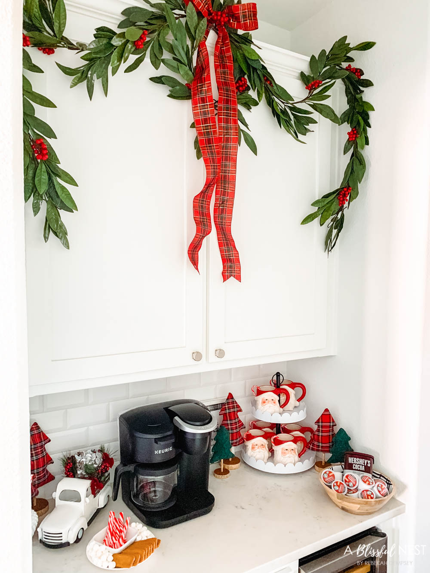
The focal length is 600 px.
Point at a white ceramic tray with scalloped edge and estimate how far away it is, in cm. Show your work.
Position in the image: (281, 467)
Edges: (245, 462), (314, 464)
Span in pixels = √((314 - 245)² + (464 - 462)²) = 69 px
True span ≈ 21.2 cm
Depth = focal length × true span / span in pixels = 600 × 21.2 / 69 = 184.3 cm
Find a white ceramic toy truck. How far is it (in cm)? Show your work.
Position in the image: (72, 512)
Edges: (44, 546), (108, 482)
Span in pixels = √((108 - 44)² + (546 - 482)²) = 91 px
True span ≈ 22.8 cm
Depth = focal length × true span / span in pixels = 600 × 22.8 / 91 = 150.3 cm
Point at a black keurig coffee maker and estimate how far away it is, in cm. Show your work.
Position in the image: (165, 462)
Edges: (161, 526), (170, 402)
Span in pixels = √((170 - 161)² + (526 - 402)²) = 124 px
True span ≈ 33.4 cm
Depth = focal length × true span / span in pixels = 600 × 33.4 / 124 = 161.6 cm
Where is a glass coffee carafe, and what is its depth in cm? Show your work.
Position in the image: (154, 485)
Edges: (135, 503), (177, 464)
Span in pixels = √((177 - 135)² + (503 - 464)²) = 57 px
True span ≈ 15.5 cm
Depth = focal length × true span / span in pixels = 600 × 15.5 / 57 = 163.2 cm
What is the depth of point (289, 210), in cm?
178.8
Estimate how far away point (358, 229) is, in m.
1.842
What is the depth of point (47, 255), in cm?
144.0
